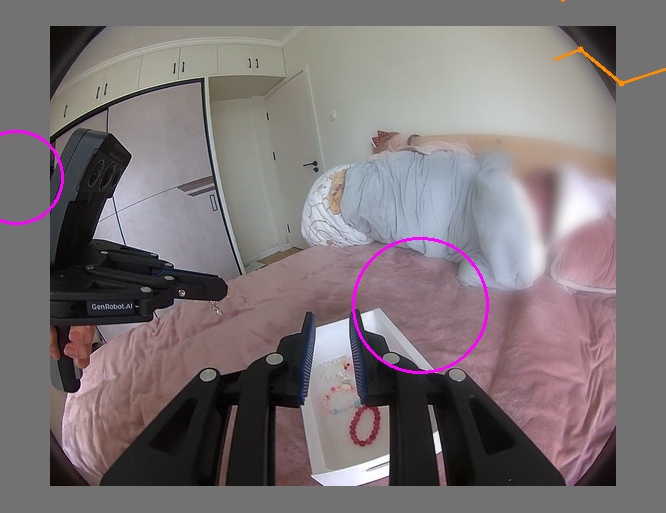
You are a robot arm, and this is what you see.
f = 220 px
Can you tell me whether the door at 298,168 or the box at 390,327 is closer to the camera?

the box

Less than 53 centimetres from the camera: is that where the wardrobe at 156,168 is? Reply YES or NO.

NO

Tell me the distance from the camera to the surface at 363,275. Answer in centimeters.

approx. 76.2 centimetres

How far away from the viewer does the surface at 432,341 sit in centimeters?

approx. 41.4 centimetres

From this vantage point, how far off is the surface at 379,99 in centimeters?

approx. 121.9 centimetres

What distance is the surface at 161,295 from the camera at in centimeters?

approx. 9.8 centimetres

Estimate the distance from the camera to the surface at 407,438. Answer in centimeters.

approx. 4.3 centimetres

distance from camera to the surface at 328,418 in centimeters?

approx. 30.4 centimetres

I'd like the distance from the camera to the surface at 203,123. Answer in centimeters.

approx. 133.9 centimetres

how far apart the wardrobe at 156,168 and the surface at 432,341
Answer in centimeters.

approx. 199.8 centimetres

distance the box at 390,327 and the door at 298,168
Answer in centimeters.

approx. 217.7 centimetres

